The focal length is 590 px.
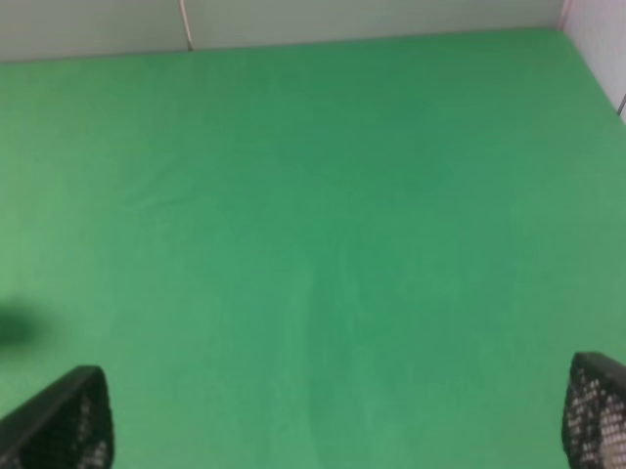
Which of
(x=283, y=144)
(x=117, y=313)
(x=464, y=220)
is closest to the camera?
(x=117, y=313)

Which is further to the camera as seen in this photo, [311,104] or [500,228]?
[311,104]

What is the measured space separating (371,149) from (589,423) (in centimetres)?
45.0

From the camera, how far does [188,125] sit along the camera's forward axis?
1.845 ft

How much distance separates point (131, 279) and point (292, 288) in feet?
0.400

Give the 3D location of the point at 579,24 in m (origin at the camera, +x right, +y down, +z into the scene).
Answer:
(0.266, -0.212, 0.605)

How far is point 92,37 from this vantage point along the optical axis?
0.599 metres

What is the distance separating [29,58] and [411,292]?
0.461 metres

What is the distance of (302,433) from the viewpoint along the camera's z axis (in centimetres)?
37.3

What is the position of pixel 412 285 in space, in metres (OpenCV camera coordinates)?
(0.072, 0.037, 0.444)

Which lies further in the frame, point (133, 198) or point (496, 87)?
point (496, 87)

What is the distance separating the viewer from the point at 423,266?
0.456 m

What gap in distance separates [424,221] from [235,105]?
0.735 ft

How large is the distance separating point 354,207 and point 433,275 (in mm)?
90

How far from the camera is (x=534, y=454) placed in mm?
364

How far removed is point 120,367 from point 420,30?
451 mm

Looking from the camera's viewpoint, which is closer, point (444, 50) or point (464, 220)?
point (464, 220)

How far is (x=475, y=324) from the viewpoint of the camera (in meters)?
0.422

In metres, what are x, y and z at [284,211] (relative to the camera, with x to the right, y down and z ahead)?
(-0.026, -0.020, 0.494)

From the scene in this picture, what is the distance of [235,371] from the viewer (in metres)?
0.400

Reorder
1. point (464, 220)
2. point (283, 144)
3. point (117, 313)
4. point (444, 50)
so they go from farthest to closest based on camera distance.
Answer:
point (444, 50)
point (283, 144)
point (464, 220)
point (117, 313)

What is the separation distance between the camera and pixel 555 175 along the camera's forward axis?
20.28 inches

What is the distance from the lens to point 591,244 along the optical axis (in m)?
0.467
